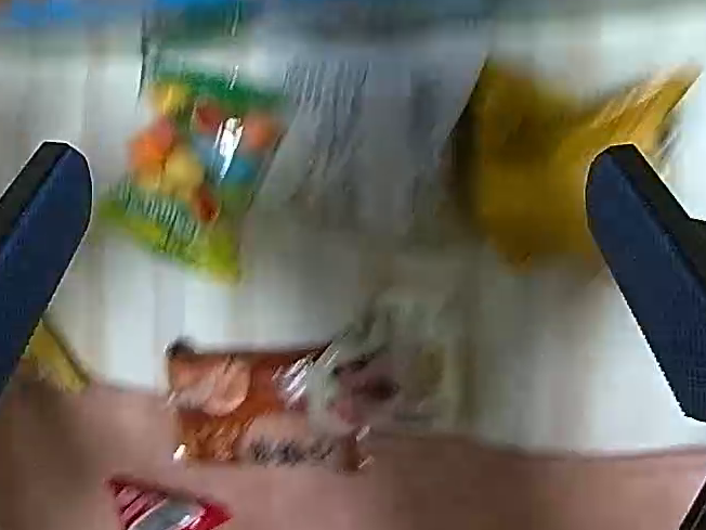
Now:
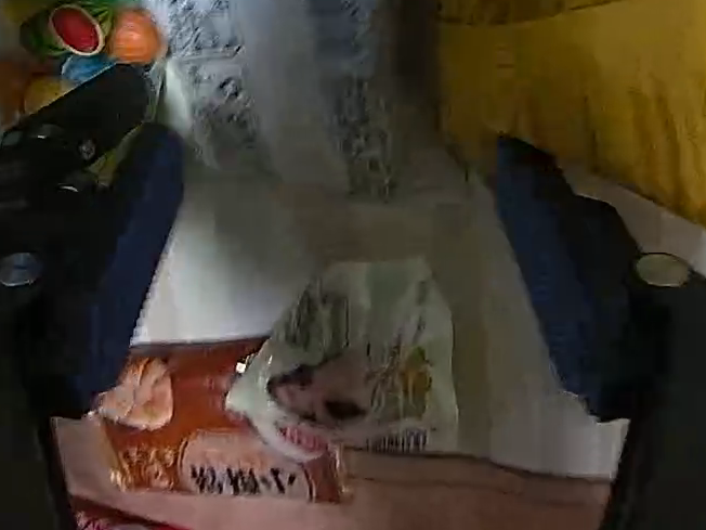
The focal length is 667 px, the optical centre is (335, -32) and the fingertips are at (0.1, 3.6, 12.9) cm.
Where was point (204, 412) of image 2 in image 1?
[270, 398]
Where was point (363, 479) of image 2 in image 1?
[380, 452]
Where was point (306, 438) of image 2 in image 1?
[350, 413]
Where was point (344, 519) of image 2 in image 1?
[360, 485]
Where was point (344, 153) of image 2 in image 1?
[408, 226]
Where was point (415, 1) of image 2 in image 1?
[462, 134]
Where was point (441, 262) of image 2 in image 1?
[456, 294]
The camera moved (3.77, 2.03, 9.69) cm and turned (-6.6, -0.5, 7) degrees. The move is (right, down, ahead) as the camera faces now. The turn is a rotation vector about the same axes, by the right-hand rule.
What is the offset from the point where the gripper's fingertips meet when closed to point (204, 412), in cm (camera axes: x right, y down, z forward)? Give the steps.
Same point in image 1: (270, 398)
Lens distortion: too large to triangulate
Estimated depth ≈ 18.2 cm
Right of the camera ≈ -4.3 cm
Down from the camera ≈ 14.7 cm
Offset = (right, down, depth) − fingertips = (-4.3, 14.7, 18.2) − (0.1, 3.6, 12.9) = (-4.4, 11.1, 5.3) cm
Between the fingers? no
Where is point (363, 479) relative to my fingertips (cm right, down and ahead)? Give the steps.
Same point in image 1: (380, 452)
Lens distortion: large, but it has little effect on this depth
Without the rotation = (380, 452) rotated by (6.6, 0.5, -7) degrees = (433, 335)
Shift in y = 335 − 479 = -144 px
Pixels from centre = 335 − (-32) = 367 px
Depth = (focal length × move down − pixels from centre × move ahead) / shift = (667 × 2.03 − 367 × 9.69) / (-144) = (1354.01 − 3556.23) / (-144) = -2202.22 / (-144) = 15.3 cm
Right of the camera ≈ 0.8 cm
Down from the camera ≈ 15.0 cm
Offset = (right, down, depth) − fingertips = (0.8, 15.0, 15.3) − (0.1, 3.6, 12.9) = (0.7, 11.4, 2.4) cm
Between the fingers? no
